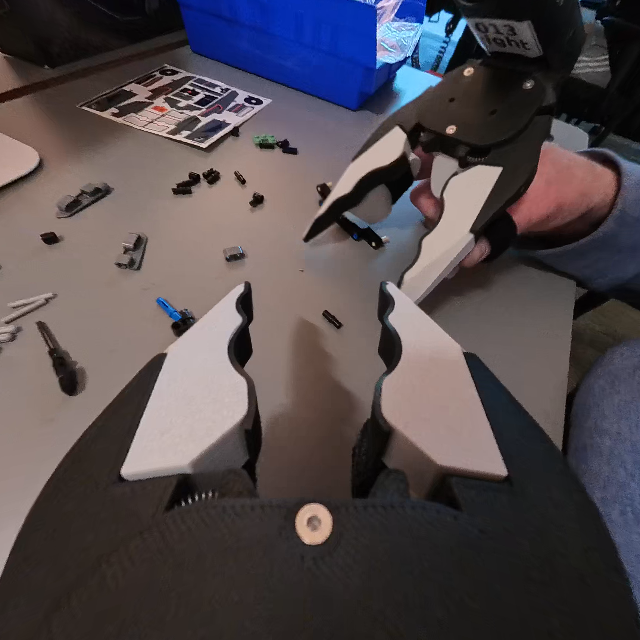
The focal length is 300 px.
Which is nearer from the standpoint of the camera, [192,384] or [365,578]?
[365,578]

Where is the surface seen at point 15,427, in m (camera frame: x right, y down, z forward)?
(-0.160, 0.056, 0.157)

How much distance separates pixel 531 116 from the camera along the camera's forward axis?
0.532ft

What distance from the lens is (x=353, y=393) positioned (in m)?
0.192

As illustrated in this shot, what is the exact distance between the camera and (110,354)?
0.603ft

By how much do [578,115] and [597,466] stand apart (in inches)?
80.87

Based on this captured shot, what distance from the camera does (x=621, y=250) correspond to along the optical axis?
0.229m

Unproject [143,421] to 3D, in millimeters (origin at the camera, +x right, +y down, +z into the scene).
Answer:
(-41, 24, 70)

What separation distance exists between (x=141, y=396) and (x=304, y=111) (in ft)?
1.370

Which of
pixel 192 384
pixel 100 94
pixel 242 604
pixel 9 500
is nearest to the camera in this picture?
pixel 242 604

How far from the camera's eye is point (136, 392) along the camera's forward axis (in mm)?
78

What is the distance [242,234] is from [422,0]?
0.464m

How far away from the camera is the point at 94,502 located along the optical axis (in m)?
0.056

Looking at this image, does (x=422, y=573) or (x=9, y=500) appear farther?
(x=9, y=500)

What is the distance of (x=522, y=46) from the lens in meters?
0.159

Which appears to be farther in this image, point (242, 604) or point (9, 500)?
point (9, 500)

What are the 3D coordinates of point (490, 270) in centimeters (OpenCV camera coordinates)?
(15.1, -4.5, 26.8)

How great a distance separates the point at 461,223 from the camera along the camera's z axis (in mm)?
170

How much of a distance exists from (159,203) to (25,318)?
131mm

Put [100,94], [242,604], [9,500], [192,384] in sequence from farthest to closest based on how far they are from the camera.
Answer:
[100,94] > [9,500] > [192,384] > [242,604]

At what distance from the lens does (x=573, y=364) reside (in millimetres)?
1162

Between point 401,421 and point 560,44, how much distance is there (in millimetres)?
217

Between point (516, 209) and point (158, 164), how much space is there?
0.309 meters
